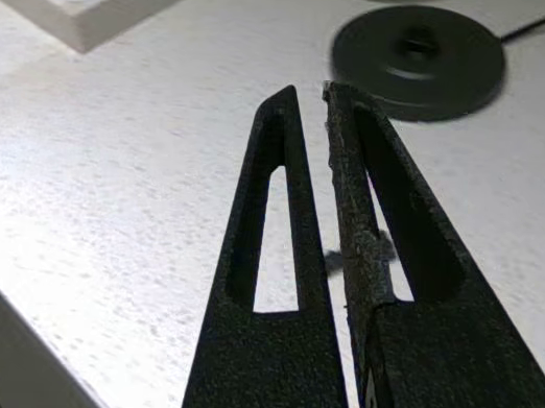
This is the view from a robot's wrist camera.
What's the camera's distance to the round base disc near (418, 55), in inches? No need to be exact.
21 in
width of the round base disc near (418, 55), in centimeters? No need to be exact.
13 cm
